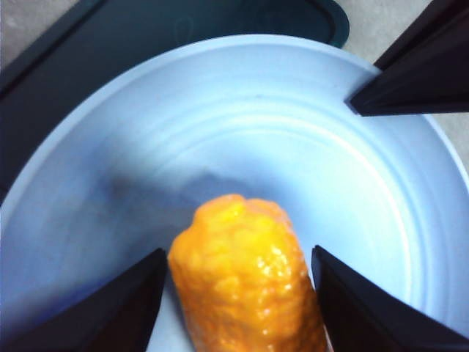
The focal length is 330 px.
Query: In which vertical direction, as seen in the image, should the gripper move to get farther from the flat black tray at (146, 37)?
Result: down
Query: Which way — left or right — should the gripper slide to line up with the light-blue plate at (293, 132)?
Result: right
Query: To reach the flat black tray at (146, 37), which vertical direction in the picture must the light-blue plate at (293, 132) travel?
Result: up
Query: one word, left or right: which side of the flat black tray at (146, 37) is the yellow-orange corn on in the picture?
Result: right
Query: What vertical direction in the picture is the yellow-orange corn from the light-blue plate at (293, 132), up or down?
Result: down
